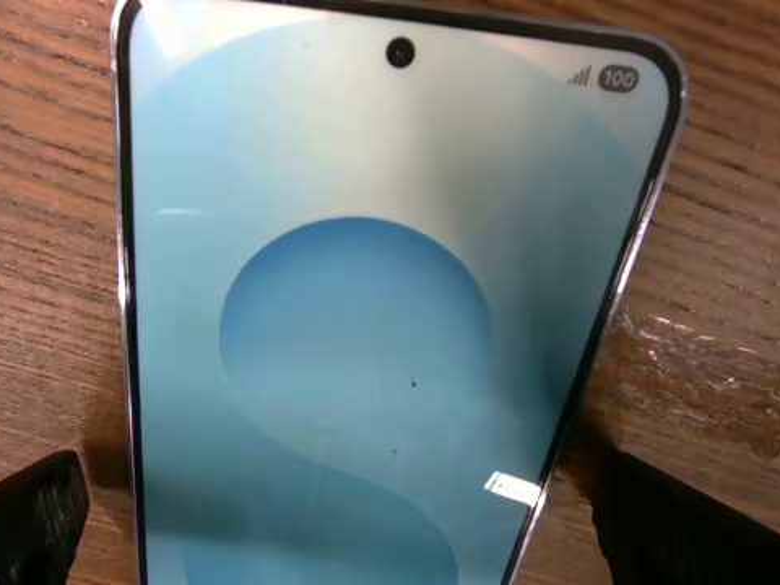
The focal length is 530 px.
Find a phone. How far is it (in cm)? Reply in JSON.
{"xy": [394, 160], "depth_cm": 7.3}
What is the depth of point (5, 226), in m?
0.083
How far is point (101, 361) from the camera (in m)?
0.092
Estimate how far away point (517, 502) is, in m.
0.099
